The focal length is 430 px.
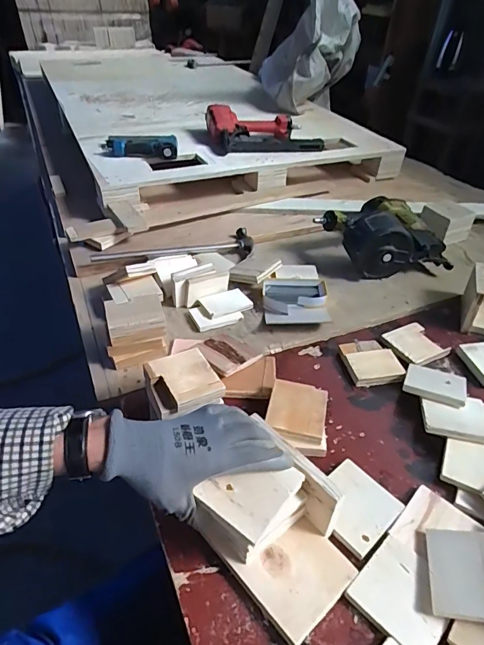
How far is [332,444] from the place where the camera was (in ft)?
2.00

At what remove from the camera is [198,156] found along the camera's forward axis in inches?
45.10

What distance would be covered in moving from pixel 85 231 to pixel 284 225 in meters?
0.48

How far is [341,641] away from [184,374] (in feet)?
1.12

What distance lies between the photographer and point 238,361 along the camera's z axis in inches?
27.51

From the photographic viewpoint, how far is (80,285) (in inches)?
34.62

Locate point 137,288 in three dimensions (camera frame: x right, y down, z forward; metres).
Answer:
(-0.202, -0.066, 0.826)

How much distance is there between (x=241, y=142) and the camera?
1191 millimetres

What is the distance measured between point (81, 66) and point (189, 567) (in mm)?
2033

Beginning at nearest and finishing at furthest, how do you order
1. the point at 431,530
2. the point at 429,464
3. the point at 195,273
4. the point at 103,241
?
the point at 431,530
the point at 429,464
the point at 195,273
the point at 103,241

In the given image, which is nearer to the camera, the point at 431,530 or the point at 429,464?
the point at 431,530

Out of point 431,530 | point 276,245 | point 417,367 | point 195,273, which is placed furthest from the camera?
point 276,245

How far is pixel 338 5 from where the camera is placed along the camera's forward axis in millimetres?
1376

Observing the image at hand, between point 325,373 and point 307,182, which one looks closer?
point 325,373

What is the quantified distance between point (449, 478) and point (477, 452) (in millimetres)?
56

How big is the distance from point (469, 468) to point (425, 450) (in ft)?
0.20

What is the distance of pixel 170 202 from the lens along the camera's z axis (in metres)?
1.12

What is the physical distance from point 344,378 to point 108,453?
434 mm

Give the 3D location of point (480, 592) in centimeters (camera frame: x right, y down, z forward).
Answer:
(23.9, 27.0, 43.3)

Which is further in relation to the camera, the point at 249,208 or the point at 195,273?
the point at 249,208

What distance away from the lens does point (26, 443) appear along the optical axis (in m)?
0.36

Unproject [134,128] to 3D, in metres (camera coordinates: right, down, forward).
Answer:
(-0.338, -0.613, 1.345)

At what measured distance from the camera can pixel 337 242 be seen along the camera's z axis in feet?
3.48
